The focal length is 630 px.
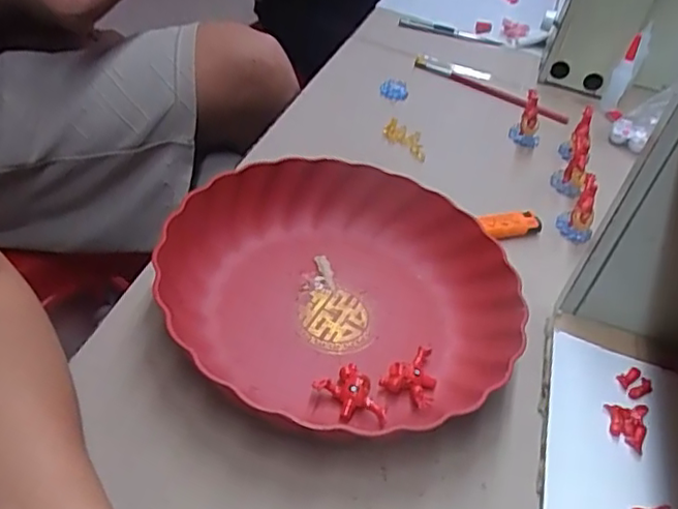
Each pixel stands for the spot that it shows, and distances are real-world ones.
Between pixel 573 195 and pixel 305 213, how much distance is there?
27.6 cm

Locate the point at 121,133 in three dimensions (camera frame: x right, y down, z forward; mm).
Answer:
(-231, -128, 667)

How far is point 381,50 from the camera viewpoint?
2.830 feet

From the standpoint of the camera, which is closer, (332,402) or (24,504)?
(24,504)

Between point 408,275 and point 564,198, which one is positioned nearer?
point 408,275

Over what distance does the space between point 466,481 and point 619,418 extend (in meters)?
0.11

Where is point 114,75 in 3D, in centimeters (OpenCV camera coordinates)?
(-23.7, -18.9, 66.2)

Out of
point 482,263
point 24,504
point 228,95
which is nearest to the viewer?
point 24,504

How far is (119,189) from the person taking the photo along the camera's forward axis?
2.381 feet

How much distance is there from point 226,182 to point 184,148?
0.23 m

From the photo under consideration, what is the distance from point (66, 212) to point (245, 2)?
41.81 inches

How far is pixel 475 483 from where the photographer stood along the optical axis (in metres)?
0.38

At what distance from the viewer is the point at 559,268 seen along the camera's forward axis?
565mm

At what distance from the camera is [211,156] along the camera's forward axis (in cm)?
75.8

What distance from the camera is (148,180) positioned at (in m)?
0.71

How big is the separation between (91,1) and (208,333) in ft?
1.23

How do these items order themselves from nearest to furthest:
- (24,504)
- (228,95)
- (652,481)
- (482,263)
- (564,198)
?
(24,504)
(652,481)
(482,263)
(564,198)
(228,95)

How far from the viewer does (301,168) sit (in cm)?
51.8

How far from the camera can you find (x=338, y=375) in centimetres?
41.1

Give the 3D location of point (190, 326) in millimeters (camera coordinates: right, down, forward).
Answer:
(-99, 48, 419)

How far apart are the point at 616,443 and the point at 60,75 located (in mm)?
635

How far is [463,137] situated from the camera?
2.437 ft
